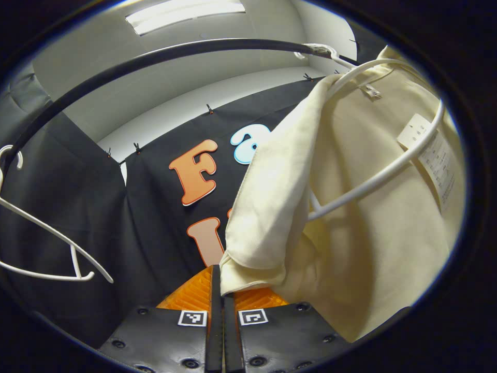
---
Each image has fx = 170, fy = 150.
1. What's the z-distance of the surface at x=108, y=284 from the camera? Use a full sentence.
In this image, the depth of the surface at x=108, y=284 is roughly 354 millimeters.
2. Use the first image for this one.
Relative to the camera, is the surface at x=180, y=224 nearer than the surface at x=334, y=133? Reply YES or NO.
NO
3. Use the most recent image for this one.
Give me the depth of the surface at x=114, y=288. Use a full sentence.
The surface at x=114, y=288 sits 358 millimeters from the camera.
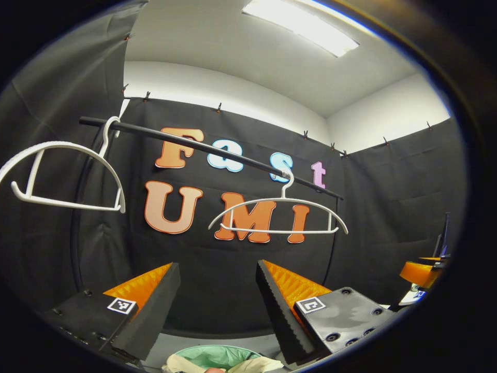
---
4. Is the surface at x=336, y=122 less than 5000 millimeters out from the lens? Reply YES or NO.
YES
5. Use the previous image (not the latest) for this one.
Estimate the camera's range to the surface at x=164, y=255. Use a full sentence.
The surface at x=164, y=255 has a depth from the camera of 627 millimeters.
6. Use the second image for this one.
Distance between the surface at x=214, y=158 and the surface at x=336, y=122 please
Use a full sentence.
A straight line from the surface at x=214, y=158 to the surface at x=336, y=122 would be 2406 millimeters long.
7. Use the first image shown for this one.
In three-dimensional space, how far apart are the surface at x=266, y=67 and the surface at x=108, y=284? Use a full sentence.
The Euclidean distance from the surface at x=266, y=67 to the surface at x=108, y=284 measures 2984 millimeters.
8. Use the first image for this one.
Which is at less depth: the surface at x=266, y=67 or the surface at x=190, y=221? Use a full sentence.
Between the surface at x=266, y=67 and the surface at x=190, y=221, the one that comes first in depth is the surface at x=190, y=221.
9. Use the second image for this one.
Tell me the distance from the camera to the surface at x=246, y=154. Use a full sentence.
The distance between the lens and the surface at x=246, y=154 is 1101 millimeters.
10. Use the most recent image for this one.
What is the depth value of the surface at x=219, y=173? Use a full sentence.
The surface at x=219, y=173 sits 990 millimeters from the camera.
